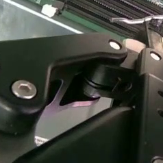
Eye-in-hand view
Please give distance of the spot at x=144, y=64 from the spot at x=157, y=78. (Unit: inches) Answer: 0.5 in
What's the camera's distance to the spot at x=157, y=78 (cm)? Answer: 9.8 cm
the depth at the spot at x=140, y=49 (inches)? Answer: 5.0 in
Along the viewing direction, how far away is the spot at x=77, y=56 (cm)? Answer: 9.8 cm
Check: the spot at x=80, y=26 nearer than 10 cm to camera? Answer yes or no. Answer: no
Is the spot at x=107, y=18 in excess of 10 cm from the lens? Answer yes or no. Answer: yes
